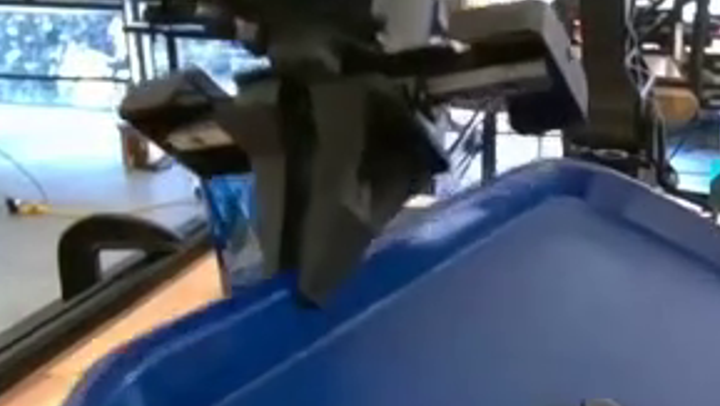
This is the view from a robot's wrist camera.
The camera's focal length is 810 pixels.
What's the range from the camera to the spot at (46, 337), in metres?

0.559 metres

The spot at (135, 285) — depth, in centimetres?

65.5 centimetres

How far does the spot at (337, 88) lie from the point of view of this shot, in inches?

11.9 inches

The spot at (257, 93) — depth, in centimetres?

31.7 centimetres

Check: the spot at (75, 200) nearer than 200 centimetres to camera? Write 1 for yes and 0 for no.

0

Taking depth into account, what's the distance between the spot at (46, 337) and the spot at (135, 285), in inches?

4.1 inches

